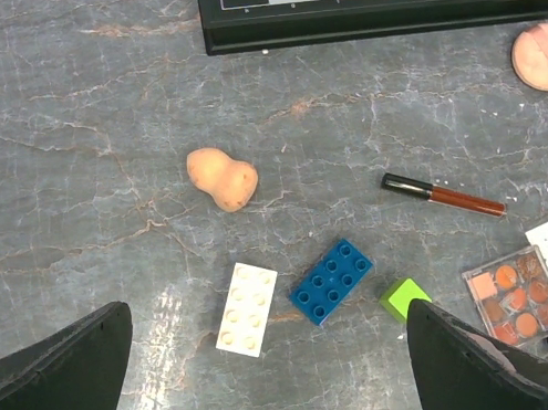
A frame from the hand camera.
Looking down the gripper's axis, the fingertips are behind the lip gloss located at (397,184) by 200 millimetres.
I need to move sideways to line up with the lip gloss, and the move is 102 millimetres right.
